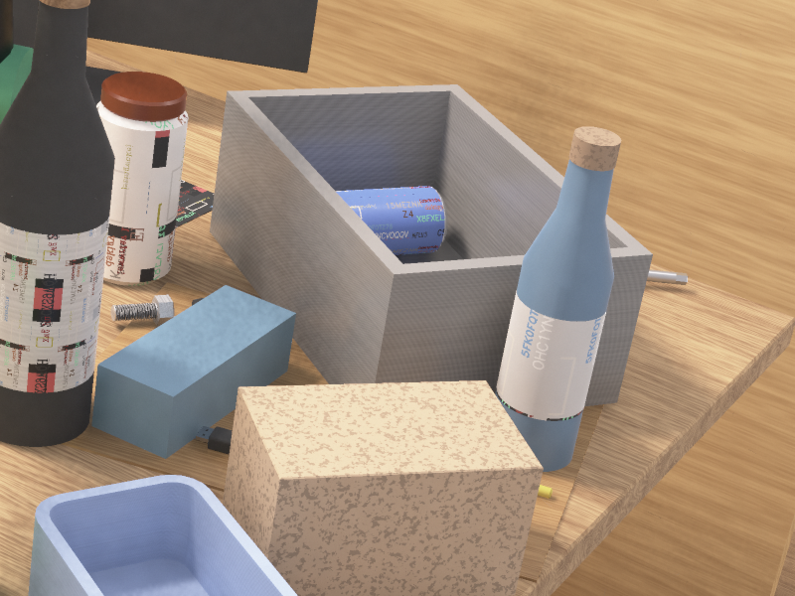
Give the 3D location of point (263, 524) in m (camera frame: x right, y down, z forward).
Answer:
(-0.076, 0.129, 1.101)

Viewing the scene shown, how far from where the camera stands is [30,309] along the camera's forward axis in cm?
118.0

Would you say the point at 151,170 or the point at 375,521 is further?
the point at 151,170

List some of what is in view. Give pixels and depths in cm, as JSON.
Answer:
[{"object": "jar", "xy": [143, 173], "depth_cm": 139.1}, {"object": "plug", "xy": [216, 438], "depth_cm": 125.0}]

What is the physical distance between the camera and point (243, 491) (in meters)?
1.140

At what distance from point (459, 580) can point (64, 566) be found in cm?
24.2

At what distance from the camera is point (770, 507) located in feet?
6.024

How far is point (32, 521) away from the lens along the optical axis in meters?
1.158

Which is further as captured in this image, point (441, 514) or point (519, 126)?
point (519, 126)

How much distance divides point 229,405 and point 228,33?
18.87 inches

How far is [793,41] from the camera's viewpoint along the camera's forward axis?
167.2 centimetres

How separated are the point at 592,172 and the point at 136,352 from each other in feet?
1.035

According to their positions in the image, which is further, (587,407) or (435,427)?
(587,407)

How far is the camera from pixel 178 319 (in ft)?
4.283

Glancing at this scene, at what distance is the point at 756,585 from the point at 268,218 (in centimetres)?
71.1

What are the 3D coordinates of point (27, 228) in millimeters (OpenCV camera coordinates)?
(-220, -41, 1156)

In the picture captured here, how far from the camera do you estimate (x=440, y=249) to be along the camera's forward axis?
1.565 meters

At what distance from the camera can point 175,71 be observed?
2.018 meters
